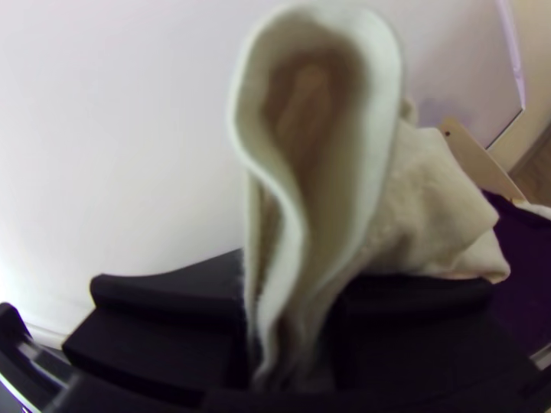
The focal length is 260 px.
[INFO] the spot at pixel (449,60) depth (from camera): 30.2 cm
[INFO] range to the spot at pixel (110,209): 42.1 cm
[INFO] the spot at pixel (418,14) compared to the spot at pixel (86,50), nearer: The spot at pixel (86,50)
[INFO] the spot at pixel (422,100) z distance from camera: 34.4 cm
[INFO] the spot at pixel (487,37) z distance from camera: 26.6 cm
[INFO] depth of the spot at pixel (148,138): 33.6 cm
